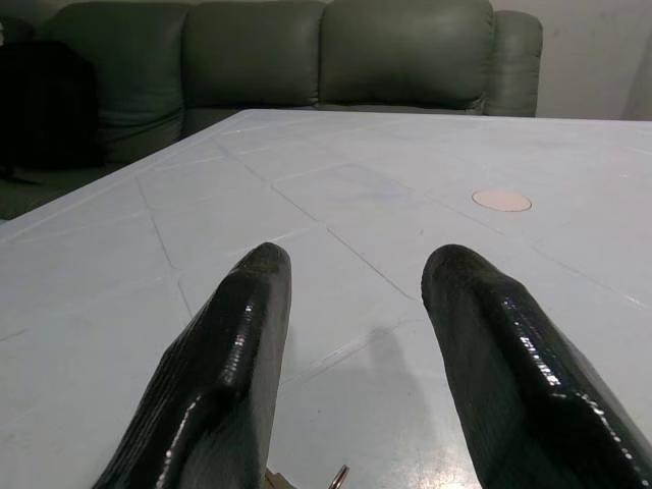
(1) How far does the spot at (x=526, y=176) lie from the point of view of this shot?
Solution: Approximately 16.5 in.
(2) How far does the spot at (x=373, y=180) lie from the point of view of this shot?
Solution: Approximately 16.0 in.
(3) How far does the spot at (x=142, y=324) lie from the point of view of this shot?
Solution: Approximately 8.3 in.
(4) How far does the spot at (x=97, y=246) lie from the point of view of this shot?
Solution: Approximately 11.3 in.
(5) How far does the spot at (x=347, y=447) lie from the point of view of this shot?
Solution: Approximately 6.0 in.
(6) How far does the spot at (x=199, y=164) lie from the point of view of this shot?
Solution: Approximately 18.1 in.
